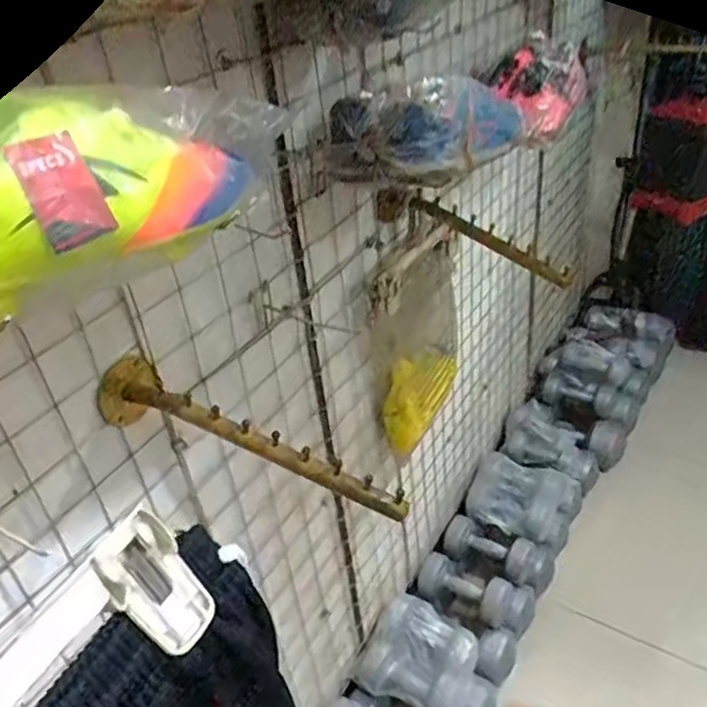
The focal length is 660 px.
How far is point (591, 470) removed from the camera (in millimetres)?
1771

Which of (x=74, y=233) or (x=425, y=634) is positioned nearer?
(x=74, y=233)

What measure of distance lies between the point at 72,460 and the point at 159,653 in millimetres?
372

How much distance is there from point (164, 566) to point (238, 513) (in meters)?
0.56

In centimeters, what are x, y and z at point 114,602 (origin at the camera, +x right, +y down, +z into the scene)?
(-9.9, 10.3, 27.1)

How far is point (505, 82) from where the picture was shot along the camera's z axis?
1.01 meters

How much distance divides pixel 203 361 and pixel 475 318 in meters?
0.84

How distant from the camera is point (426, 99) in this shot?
67.0 centimetres

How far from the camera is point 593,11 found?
150.9cm

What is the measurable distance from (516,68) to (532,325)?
2.759 feet

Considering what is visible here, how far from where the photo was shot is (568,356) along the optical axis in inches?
73.69

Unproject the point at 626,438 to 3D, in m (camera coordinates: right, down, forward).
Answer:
(0.774, 0.240, 1.862)

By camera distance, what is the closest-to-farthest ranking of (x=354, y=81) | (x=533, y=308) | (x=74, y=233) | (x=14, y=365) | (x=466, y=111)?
(x=74, y=233)
(x=14, y=365)
(x=466, y=111)
(x=354, y=81)
(x=533, y=308)

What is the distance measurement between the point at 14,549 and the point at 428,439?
894 mm

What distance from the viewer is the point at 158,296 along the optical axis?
0.64 meters

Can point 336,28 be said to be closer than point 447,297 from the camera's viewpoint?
Yes

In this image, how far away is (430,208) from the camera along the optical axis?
0.97 meters

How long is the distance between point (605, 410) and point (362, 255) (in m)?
1.20

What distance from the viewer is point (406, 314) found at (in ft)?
3.30

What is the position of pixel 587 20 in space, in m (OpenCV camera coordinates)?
(0.533, -0.757, 1.495)

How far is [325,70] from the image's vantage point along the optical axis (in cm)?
75.4

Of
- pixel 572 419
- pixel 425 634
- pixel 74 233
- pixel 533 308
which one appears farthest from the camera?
pixel 572 419

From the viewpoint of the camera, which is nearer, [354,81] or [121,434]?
[121,434]
